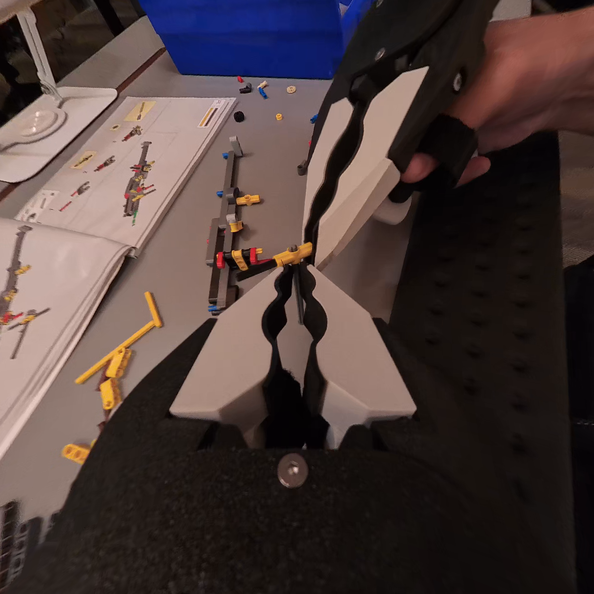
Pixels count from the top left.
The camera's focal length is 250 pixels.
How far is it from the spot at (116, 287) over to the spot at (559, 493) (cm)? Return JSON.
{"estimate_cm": 33.7}
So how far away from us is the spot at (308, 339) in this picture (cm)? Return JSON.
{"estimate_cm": 19.0}
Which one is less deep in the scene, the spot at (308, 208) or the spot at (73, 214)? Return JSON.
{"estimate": "spot at (308, 208)"}
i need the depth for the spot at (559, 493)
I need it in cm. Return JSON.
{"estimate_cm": 12.0}
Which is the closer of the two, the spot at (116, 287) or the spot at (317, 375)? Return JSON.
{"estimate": "spot at (317, 375)"}
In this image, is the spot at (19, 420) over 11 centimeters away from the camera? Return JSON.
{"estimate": true}
